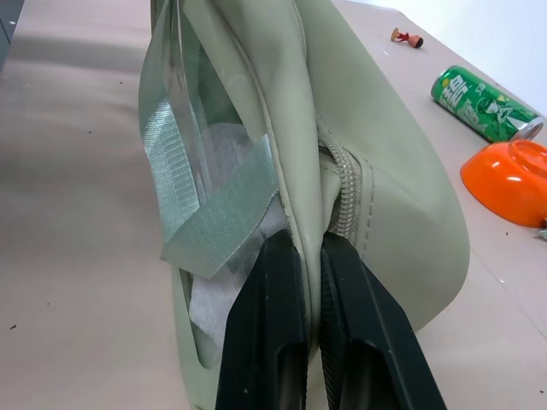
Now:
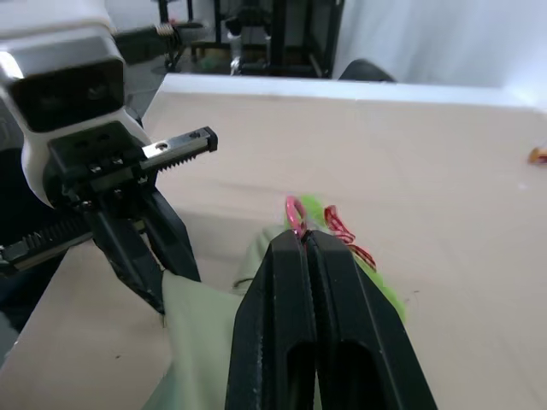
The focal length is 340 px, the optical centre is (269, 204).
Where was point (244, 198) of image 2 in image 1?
hidden
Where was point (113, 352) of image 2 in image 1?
[86, 128]
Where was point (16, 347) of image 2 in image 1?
out of view
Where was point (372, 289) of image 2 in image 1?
on the gripper
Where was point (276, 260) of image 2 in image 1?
on the gripper
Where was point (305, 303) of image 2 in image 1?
on the gripper
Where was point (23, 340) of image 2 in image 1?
out of view
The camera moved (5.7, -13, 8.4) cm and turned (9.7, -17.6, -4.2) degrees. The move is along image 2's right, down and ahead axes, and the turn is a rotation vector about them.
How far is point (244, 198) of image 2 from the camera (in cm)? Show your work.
In image 1: hidden, so can't triangulate
Estimated depth: about 40.7 cm
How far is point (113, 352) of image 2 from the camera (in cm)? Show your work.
In image 1: (86, 128)
Lens distortion: small
With the camera's turn undone = (86, 128) rotated by (-9.7, 17.6, 4.2) degrees = (211, 184)
Parallax in y = 184 - 352 = -168 px
Pixels from centre = 184 - 204 = -20 px
Depth = (focal length * move down - pixels from centre * move ahead) / parallax = (340 * (-13) - (-20) * 8.4) / (-168) = (-4420 - (-168)) / (-168) = -4252 / (-168) = 25.3 cm
